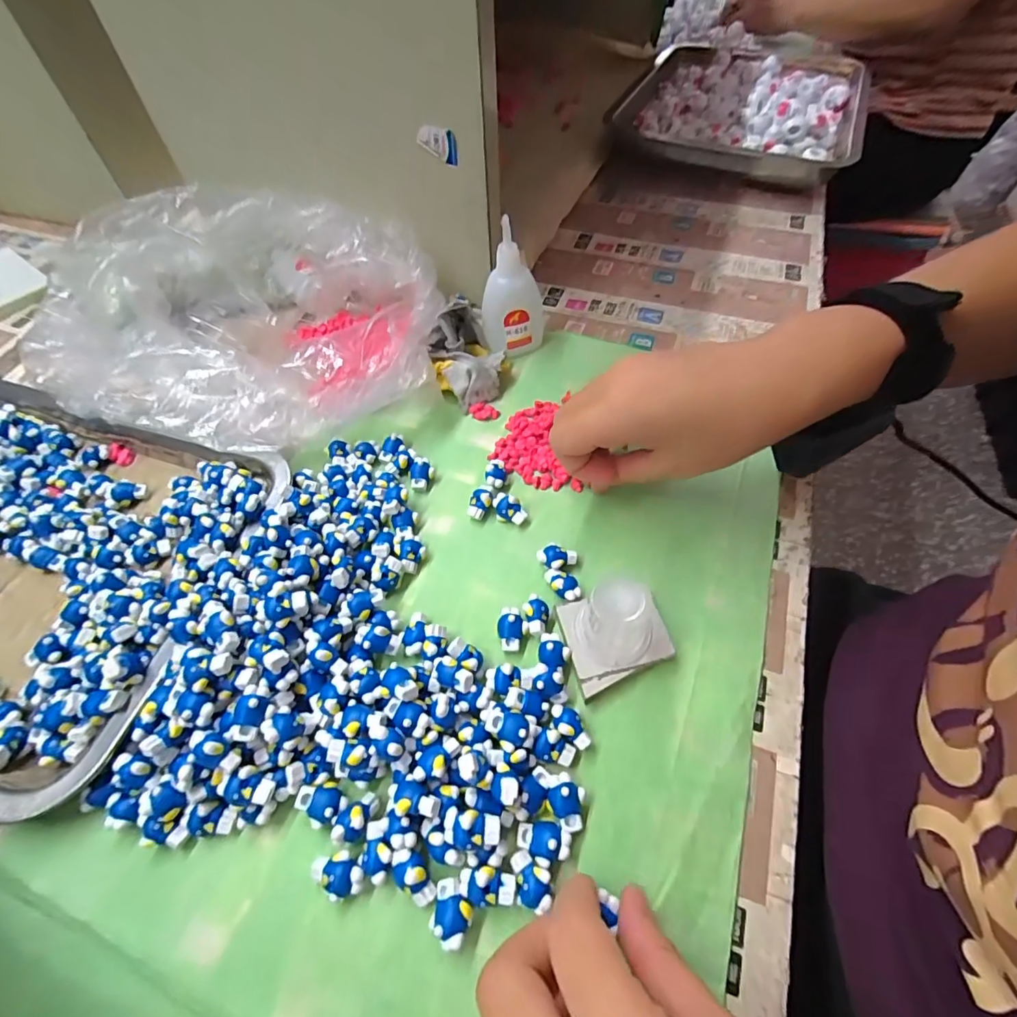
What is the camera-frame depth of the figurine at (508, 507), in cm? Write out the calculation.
Edges: (495, 513), (527, 513)
Real span across the line of sight ≈ 2.0 cm
Span in the image = 527 - 495 = 32 px
Focal length ≈ 500 px
Depth = focal length · real span / span in the image = 500 · 2.0 / 32 = 31.2 cm
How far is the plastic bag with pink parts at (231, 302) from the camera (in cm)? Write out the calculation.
Edges: (47, 280), (429, 358)
Real span across the line of sight ≈ 27.0 cm
Span in the image = √((429 - 47)² + (358 - 280)²) = 390 px
Depth = focal length · real span / span in the image = 500 · 27.0 / 390 = 34.6 cm
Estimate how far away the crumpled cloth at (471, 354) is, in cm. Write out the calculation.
Edges: (449, 300), (490, 402)
Real span across the line of sight ≈ 8.0 cm
Span in the image = √((490 - 449)² + (402 - 300)²) = 110 px
Depth = focal length · real span / span in the image = 500 · 8.0 / 110 = 36.4 cm
